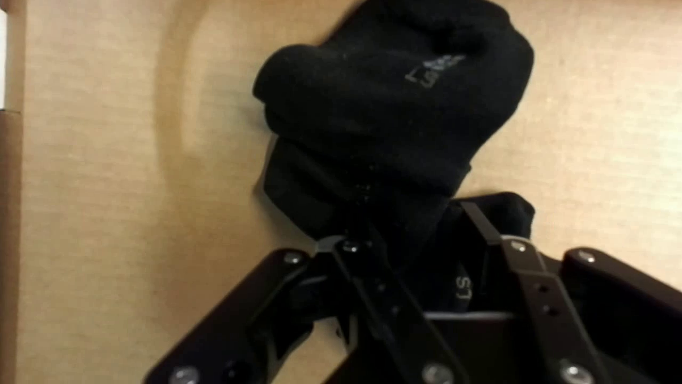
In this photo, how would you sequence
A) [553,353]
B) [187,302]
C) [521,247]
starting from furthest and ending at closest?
1. [187,302]
2. [521,247]
3. [553,353]

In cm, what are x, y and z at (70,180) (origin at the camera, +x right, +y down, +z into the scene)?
(-12.8, -0.6, 18.3)

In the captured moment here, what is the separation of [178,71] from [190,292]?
0.10 metres

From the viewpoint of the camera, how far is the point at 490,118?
14.1 centimetres

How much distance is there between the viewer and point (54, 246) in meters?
0.19

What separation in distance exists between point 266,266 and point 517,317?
0.07 m

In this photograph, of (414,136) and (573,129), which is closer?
(414,136)

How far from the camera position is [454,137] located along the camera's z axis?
0.15 metres

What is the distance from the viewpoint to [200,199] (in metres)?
0.18

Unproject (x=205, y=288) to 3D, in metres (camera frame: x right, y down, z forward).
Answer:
(-0.066, 0.046, 0.187)

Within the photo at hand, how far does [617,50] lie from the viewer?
0.557 ft

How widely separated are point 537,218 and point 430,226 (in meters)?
0.06

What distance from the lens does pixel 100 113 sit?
179 mm

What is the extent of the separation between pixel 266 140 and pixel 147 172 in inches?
2.27

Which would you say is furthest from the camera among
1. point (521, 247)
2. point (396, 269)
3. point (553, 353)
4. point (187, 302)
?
point (187, 302)

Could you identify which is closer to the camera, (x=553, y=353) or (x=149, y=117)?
(x=553, y=353)

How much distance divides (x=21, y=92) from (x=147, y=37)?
0.06 meters

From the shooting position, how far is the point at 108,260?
0.19m

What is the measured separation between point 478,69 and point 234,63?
105mm

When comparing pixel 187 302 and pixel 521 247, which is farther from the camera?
pixel 187 302

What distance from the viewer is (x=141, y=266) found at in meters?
0.19

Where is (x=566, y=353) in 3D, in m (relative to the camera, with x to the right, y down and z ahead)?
(0.042, 0.031, 0.074)

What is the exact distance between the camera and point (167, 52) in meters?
0.18
